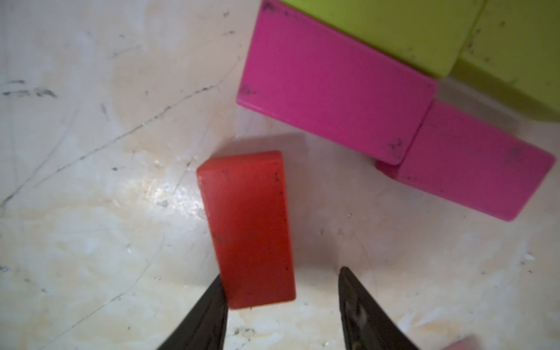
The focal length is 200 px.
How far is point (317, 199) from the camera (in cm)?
8.9
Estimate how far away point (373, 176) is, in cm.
8.9
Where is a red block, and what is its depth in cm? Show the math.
Pixel: (248, 227)
Endpoints: (211, 235), (289, 225)
Apparent size = √((289 - 211)² + (235 - 225)²) = 79 px
Physical size ≈ 3.0 cm
Depth = focal length × physical size / apparent size = 200 × 3.0 / 79 = 7.6 cm
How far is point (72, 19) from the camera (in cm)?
6.3
